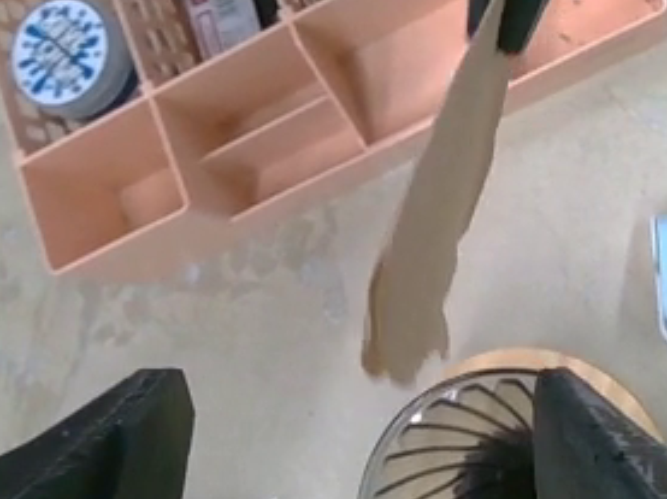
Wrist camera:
[INFO] the spot at pixel [58, 112] depth estimate (cm): 51.1
[INFO] the spot at pixel [309, 427] depth estimate (cm): 51.5
[INFO] the spot at pixel [213, 292] depth estimate (cm): 54.4
